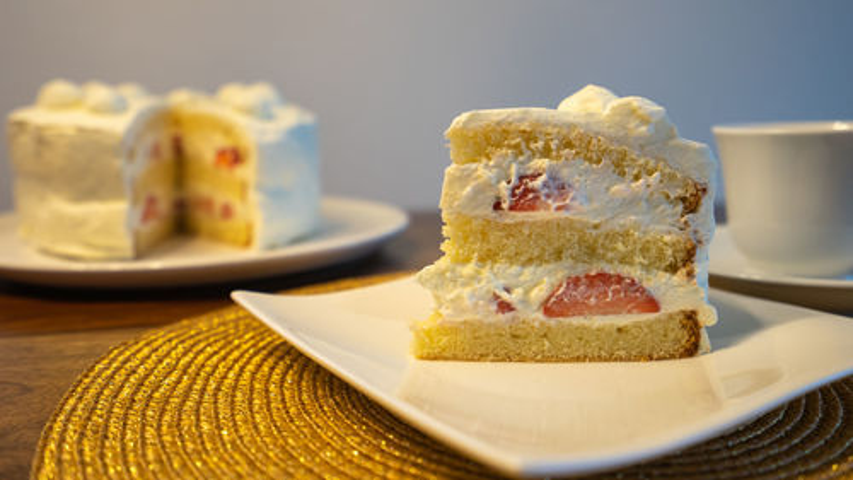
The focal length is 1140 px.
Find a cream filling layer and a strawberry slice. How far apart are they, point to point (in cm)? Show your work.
Cream filling layer: pixel (538, 286), depth ≈ 30.8 cm
Strawberry slice: pixel (599, 296), depth ≈ 30.9 cm
Difference in the image plane ≈ 1.7 cm
Depth difference = 30.9 − 30.8 = 0.1 cm
Distance = √(difference in the image plane² + depth difference²) = √(1.7² + 0.1²) = 1.7 cm
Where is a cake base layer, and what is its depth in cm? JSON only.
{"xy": [558, 340], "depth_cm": 30.8}
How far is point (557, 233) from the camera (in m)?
0.308
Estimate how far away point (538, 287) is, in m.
0.308
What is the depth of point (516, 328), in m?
0.308
